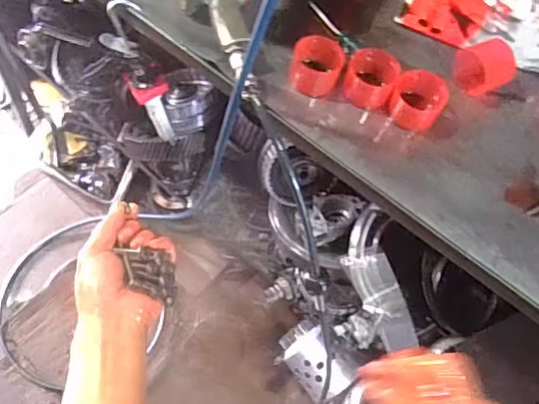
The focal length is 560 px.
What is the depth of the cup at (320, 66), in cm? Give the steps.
Edge pixels: (316, 34), (316, 98)
Actual size ≈ 8.6 cm
Size in pixels = 98 - 34 = 64 px
Depth = focal length × actual size / size in pixels = 560 × 8.6 / 64 = 75.2 cm
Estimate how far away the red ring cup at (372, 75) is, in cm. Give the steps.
Edge pixels: (381, 49), (357, 107)
Actual size ≈ 8.5 cm
Size in pixels = √((381 - 357)² + (107 - 49)²) = 63 px
Depth = focal length × actual size / size in pixels = 560 × 8.5 / 63 = 75.6 cm
